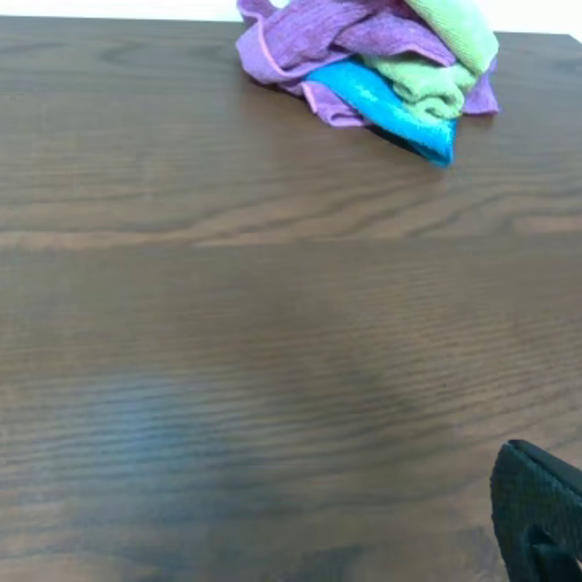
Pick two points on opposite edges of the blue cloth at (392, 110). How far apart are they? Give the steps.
Actual size ≈ 12.6 cm
Opposite edges: (320, 66), (453, 147)
Size in the image = √((453 - 320)² + (147 - 66)²) = 156 px
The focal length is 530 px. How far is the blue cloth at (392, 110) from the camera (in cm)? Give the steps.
Distance = focal length × actual size / size in the image = 530 × 12.6 / 156 = 42.8 cm
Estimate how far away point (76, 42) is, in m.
0.494
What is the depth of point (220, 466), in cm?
23.2
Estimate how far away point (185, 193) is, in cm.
35.7
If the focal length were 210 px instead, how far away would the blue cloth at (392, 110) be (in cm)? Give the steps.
Distance = focal length × actual size / size in the image = 210 × 12.6 / 156 = 17.0 cm
